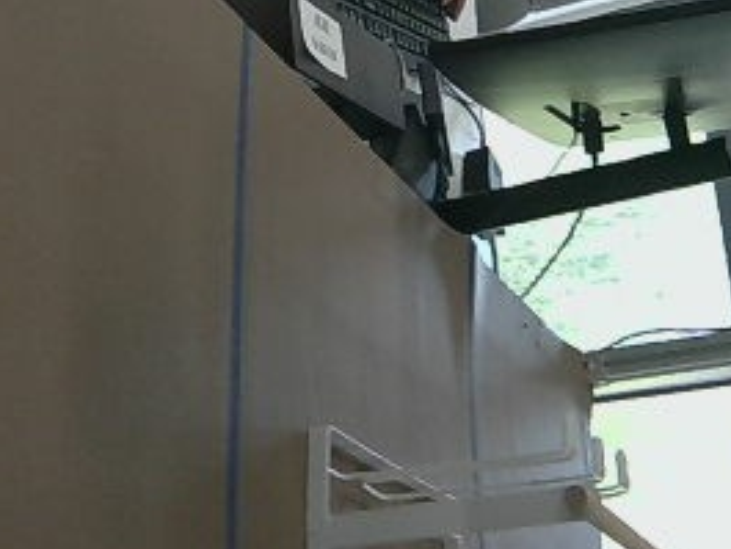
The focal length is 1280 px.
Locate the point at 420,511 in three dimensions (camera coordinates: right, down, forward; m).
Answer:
(0.032, 0.138, 0.760)

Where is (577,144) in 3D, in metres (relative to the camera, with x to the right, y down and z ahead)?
(0.225, -0.138, 1.353)

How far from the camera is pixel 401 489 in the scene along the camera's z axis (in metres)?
0.929

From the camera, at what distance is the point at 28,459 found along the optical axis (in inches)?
21.92

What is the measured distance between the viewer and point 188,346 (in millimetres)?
695

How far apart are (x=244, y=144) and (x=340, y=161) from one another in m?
0.152

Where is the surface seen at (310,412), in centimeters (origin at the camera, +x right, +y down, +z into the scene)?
(-3.5, 8.6, 81.6)

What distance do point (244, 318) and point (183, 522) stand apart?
139 millimetres

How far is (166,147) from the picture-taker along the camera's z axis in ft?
2.319

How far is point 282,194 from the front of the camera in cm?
83.1

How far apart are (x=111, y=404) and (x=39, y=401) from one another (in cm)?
5.3

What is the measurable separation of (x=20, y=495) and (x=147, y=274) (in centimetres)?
15.4

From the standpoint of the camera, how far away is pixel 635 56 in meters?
1.075

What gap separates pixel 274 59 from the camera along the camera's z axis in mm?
857

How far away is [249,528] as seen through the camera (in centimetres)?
72.2

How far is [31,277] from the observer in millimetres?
578

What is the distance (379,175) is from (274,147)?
17.9 centimetres
